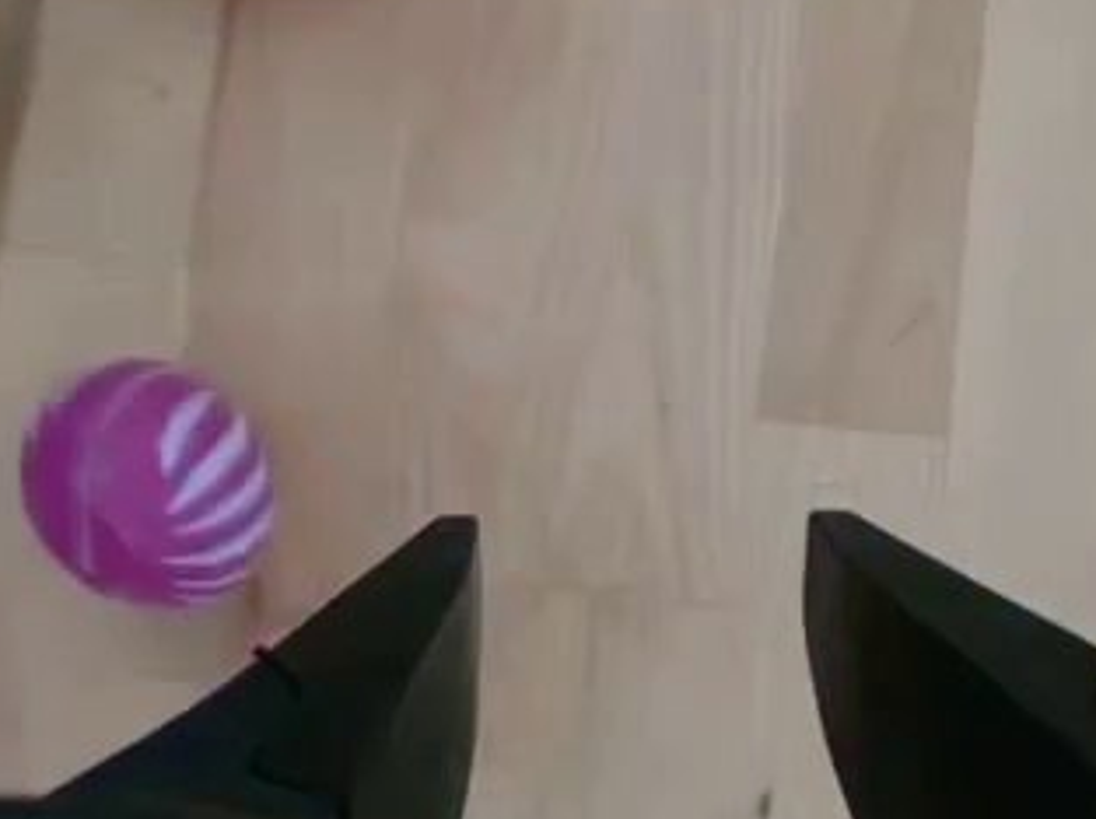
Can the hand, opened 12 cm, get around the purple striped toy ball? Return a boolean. True
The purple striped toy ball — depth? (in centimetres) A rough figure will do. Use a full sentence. The camera is separated from the purple striped toy ball by 22 cm.
